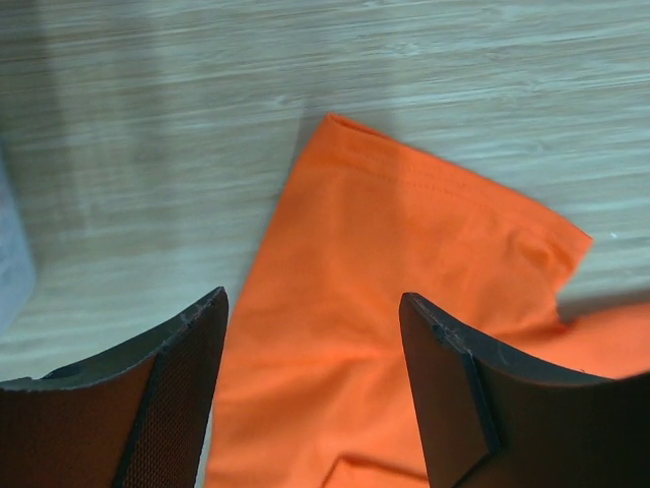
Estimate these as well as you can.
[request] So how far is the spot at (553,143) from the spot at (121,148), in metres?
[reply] 0.210
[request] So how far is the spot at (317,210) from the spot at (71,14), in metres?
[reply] 0.139
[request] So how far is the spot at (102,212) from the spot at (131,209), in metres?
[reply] 0.015
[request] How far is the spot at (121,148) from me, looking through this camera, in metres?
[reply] 0.188
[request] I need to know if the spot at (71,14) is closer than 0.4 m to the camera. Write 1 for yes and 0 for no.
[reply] 1
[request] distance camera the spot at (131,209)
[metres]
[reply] 0.196
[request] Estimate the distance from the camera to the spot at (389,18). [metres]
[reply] 0.179
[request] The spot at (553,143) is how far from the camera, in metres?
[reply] 0.196
